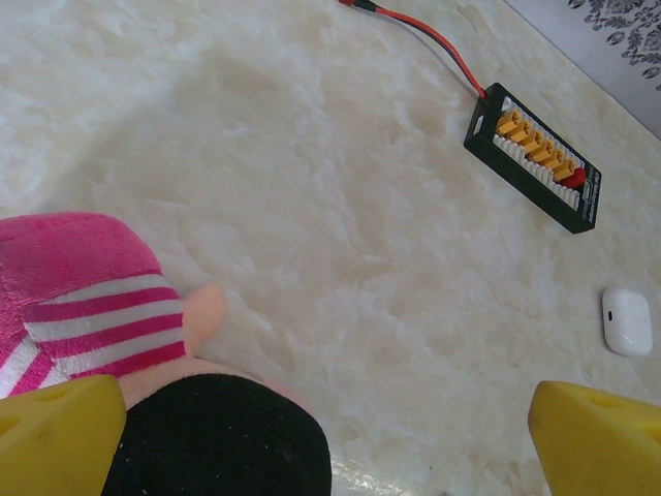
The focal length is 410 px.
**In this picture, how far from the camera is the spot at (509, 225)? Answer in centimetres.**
33.7

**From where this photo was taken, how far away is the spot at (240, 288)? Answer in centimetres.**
22.9

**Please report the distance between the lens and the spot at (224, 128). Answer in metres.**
0.249

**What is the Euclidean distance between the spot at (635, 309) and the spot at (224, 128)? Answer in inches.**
14.5

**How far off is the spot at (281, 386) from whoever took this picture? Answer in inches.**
8.9

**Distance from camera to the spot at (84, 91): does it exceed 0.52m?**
no

